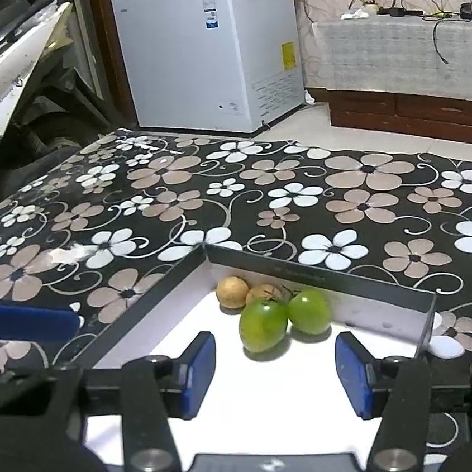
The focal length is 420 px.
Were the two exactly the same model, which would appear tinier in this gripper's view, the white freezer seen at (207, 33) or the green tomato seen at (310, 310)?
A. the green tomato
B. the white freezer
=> B. the white freezer
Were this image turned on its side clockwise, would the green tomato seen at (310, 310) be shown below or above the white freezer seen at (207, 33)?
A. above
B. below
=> B. below
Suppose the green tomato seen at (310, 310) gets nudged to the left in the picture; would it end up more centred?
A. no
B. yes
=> B. yes
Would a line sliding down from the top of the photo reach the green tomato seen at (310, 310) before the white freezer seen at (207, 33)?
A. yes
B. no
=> B. no
